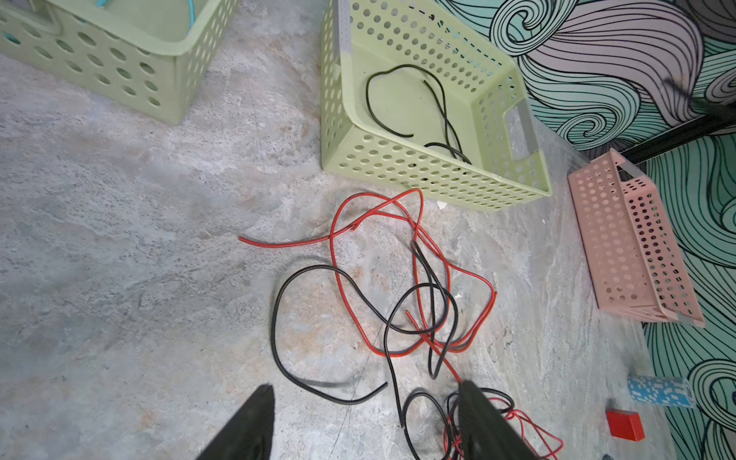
how far away is pixel column 159, row 449 from the camera in this shot Answer: 0.163m
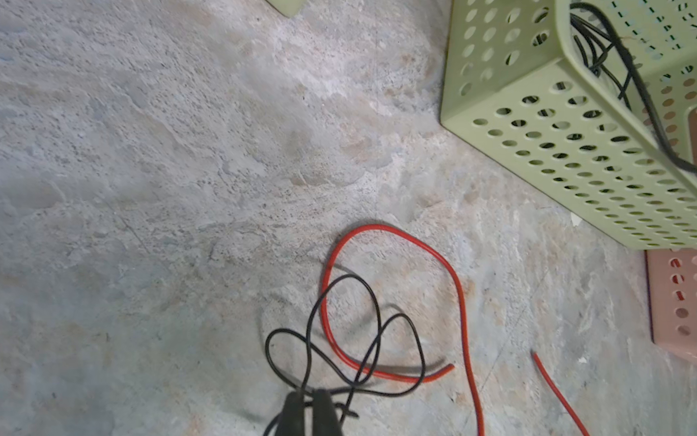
how far away is pixel column 620, row 243 from the camera in this shot Answer: 0.350m
